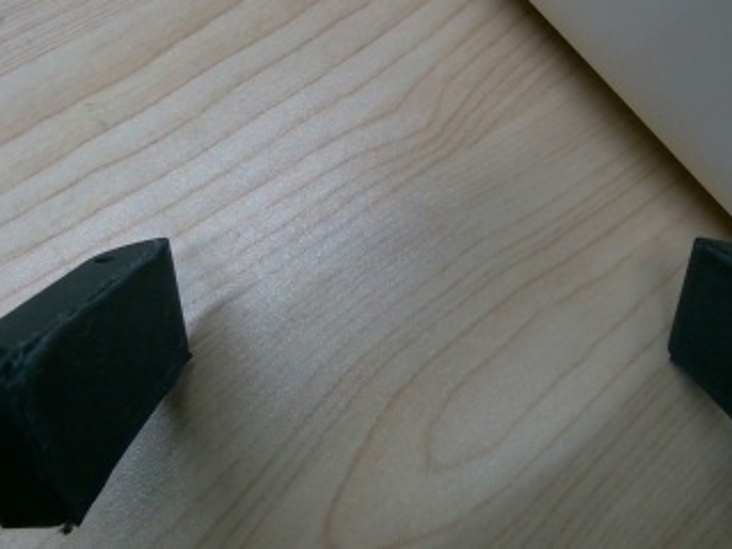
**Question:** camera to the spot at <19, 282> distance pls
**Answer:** Approximately 10.5 cm.

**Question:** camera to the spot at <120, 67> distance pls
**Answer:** Approximately 12.6 cm.

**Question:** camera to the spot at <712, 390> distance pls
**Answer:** Approximately 7.6 cm.

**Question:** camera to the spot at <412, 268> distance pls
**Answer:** Approximately 10.4 cm.

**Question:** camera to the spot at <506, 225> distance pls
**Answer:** Approximately 10.7 cm.

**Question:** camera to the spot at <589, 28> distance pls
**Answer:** Approximately 11.0 cm.

